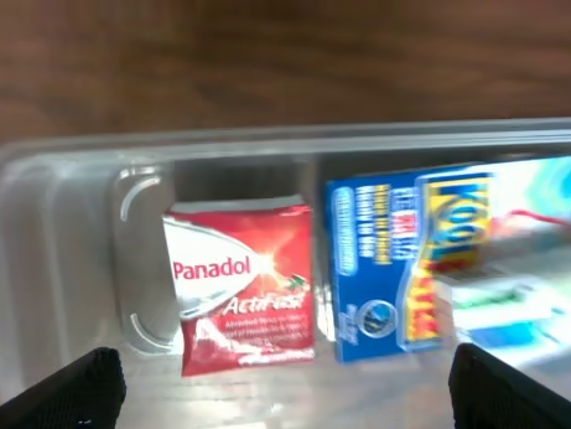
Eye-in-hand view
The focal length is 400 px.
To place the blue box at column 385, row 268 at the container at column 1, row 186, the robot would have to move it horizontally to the left in the image.
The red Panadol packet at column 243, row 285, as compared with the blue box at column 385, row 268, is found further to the left in the image.
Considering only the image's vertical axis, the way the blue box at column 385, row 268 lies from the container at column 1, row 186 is down.
